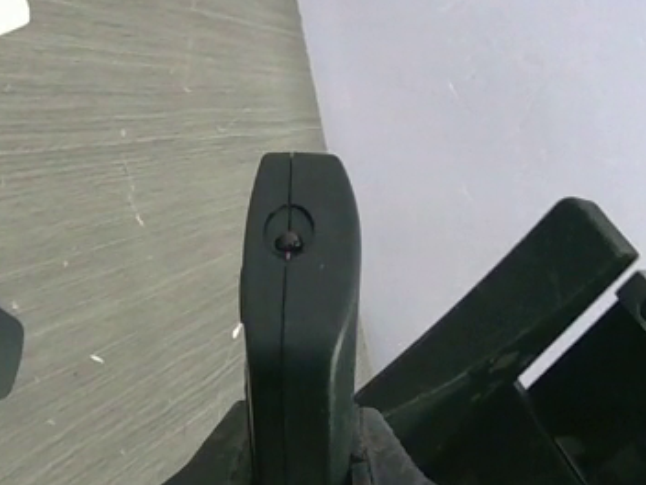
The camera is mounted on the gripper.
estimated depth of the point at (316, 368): 8.7 cm
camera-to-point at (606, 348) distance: 20.3 cm
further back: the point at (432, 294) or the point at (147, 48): The point at (432, 294)
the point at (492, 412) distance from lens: 20.8 cm
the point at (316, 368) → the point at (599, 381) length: 13.9 cm
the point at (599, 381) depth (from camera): 20.3 cm
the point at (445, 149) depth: 80.6 cm
